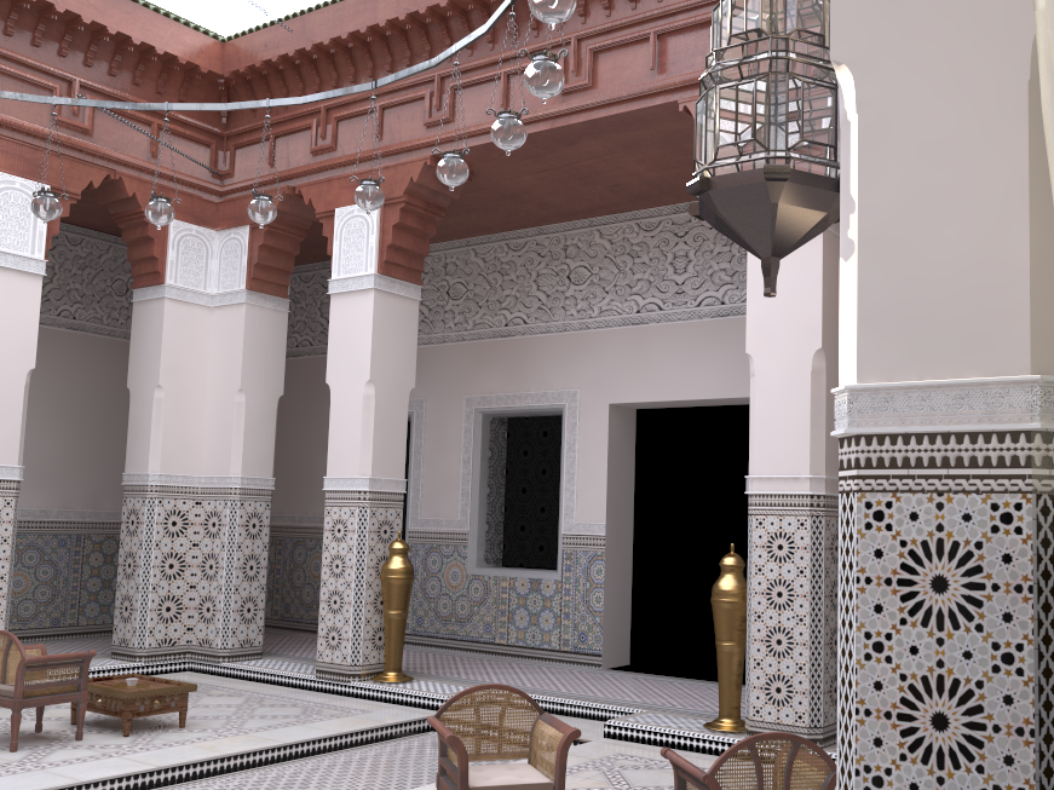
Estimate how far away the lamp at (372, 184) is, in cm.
284.6
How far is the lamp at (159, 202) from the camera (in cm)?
305.4
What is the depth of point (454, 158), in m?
2.573
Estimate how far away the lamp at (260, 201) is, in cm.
300.7
